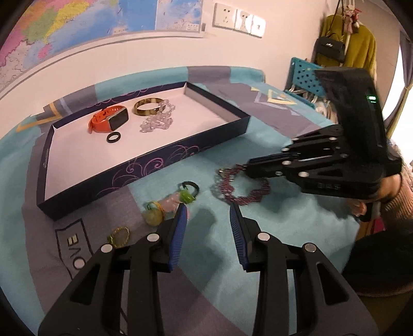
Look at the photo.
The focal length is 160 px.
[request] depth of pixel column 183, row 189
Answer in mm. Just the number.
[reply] 161
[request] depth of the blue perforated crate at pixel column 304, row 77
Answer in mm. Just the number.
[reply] 654
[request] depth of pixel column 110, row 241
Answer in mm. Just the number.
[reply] 109
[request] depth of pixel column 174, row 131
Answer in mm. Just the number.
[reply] 227
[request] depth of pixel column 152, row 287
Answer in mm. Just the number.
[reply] 46
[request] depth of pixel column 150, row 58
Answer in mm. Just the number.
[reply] 312
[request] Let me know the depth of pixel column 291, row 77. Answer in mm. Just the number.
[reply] 731
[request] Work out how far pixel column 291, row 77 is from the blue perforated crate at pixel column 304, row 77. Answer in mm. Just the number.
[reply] 95
